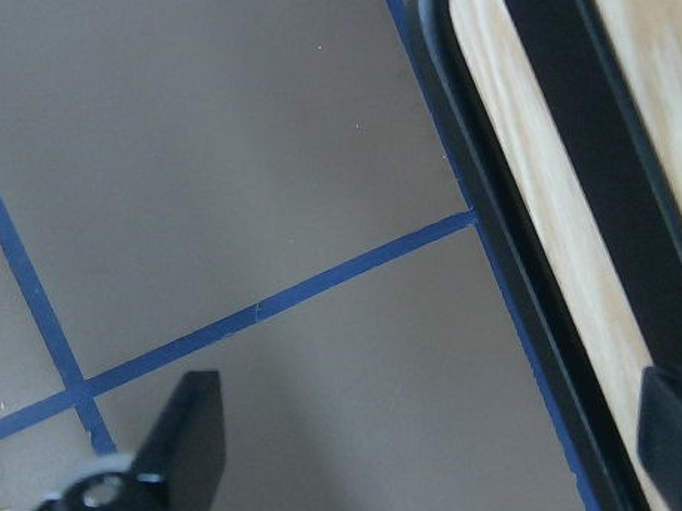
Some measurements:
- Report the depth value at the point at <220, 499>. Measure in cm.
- Estimated at 38.9 cm.
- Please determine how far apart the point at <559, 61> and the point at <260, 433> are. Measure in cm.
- About 28.4 cm.
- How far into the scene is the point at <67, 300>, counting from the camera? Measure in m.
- The depth is 0.369 m.
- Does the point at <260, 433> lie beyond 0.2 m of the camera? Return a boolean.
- True
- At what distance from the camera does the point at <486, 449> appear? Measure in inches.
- The point at <486, 449> sits about 16.3 in away.
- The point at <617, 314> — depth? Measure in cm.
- Its depth is about 19.2 cm.
